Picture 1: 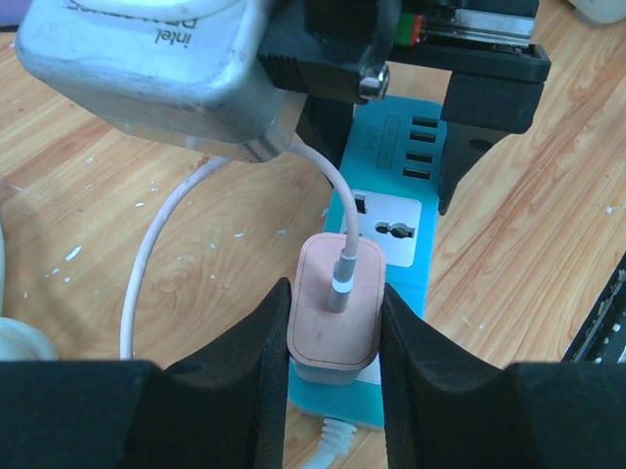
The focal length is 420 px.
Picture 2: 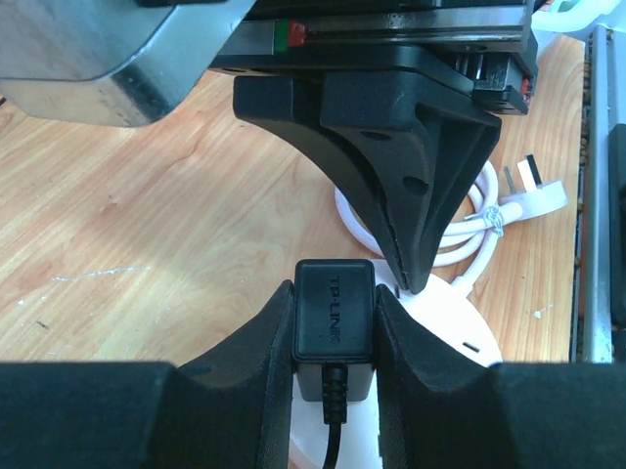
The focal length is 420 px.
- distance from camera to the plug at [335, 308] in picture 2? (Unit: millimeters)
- 128 mm
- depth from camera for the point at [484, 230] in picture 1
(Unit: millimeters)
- 223 mm
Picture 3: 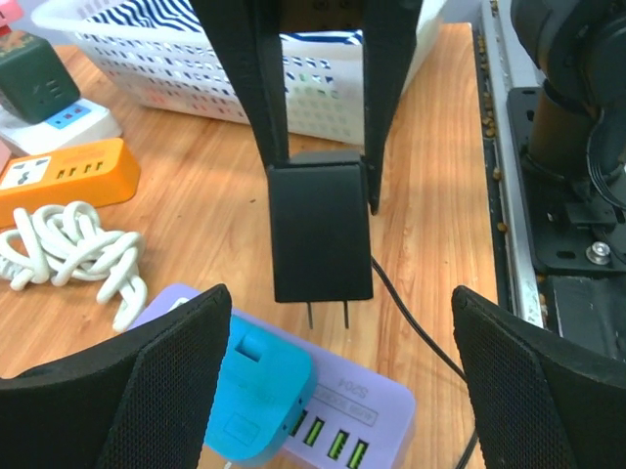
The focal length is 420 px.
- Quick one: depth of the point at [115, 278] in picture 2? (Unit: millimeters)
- 216 mm
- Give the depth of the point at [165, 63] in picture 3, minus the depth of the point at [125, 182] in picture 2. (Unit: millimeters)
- 103 mm
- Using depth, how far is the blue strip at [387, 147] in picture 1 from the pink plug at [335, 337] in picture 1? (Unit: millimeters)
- 114 mm
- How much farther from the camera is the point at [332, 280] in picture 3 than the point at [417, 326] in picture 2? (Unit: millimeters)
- 29 mm
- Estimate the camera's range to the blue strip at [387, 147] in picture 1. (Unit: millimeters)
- 204 mm
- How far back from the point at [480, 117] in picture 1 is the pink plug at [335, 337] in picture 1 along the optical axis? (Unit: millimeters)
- 22 mm
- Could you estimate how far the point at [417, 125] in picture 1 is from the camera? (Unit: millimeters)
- 209 mm
